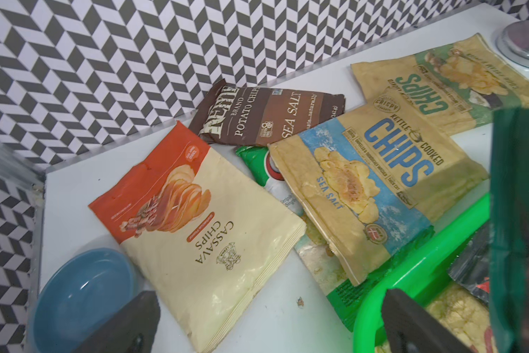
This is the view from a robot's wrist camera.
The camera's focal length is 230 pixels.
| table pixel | (69, 213) |
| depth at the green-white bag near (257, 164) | 15 inches. |
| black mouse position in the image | Not in frame. |
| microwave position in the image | Microwave not found. |
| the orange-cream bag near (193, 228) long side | 10 inches. |
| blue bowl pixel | (84, 291) |
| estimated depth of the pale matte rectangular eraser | Not in view. |
